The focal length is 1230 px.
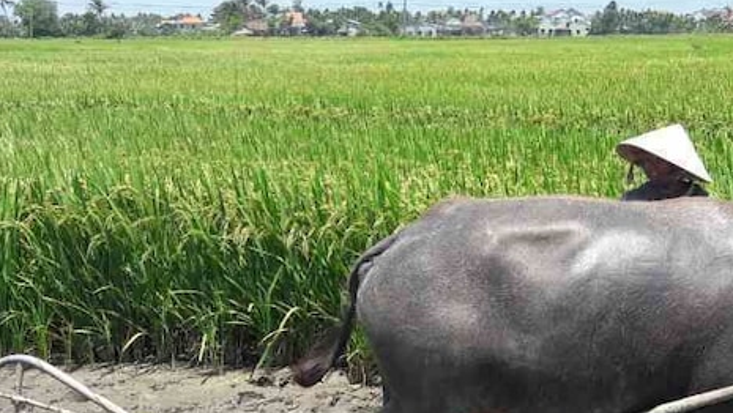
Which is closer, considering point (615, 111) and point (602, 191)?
point (602, 191)

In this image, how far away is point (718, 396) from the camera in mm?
3607

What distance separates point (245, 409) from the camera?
5.84 metres

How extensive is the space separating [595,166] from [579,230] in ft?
12.3

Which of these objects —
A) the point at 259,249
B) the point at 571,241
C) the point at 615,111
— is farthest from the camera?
the point at 615,111

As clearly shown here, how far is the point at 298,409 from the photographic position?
5793 mm

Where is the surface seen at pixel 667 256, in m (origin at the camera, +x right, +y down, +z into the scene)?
(0.94, 0.15, 3.78)

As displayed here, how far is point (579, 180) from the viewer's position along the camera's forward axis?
7.01m

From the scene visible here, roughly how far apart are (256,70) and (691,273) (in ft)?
69.6

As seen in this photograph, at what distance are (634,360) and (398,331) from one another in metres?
0.76

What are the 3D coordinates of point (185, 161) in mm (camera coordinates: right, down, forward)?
(-1105, -270, 7699)

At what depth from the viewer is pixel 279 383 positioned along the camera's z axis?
6.09 meters

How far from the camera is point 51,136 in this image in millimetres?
10399

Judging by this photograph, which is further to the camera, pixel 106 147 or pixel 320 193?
pixel 106 147

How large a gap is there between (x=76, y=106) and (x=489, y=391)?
41.7ft

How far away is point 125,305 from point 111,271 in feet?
0.62

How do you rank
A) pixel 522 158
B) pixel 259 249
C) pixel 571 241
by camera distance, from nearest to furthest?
pixel 571 241
pixel 259 249
pixel 522 158

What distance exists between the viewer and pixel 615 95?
1510 centimetres

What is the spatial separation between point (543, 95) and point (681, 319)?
477 inches

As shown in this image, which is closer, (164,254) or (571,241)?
(571,241)

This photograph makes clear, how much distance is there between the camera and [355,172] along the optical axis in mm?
6758

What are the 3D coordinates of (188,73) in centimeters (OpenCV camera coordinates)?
(-332, -248, 2371)

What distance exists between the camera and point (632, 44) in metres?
44.9
